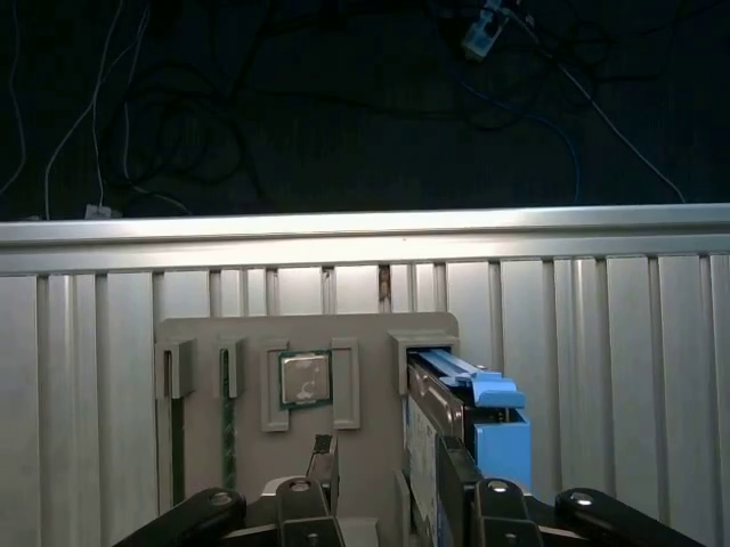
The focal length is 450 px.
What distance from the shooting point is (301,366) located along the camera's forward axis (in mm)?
303

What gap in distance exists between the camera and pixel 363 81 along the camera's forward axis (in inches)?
46.18

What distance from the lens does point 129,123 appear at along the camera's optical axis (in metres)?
1.161

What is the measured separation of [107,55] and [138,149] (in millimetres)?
267

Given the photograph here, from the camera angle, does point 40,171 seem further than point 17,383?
Yes

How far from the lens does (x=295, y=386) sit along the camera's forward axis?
0.991 feet

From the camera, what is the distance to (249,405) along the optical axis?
1.016 ft

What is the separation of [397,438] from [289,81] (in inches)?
42.57

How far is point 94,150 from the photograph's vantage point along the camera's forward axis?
3.804 feet

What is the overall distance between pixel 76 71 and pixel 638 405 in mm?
1421

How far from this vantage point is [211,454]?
1.011ft

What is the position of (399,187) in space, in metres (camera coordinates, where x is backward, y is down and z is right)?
(-1.176, -0.240, 0.090)

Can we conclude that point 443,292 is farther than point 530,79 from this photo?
No

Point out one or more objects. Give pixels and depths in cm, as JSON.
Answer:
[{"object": "ribbed table", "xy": [92, 377], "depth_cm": 31.3}]

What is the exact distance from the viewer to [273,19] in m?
1.168

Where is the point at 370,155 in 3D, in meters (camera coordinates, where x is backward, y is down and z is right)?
(-1.173, -0.322, 0.013)

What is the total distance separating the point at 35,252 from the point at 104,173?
0.985 m

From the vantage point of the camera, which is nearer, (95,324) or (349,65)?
(95,324)
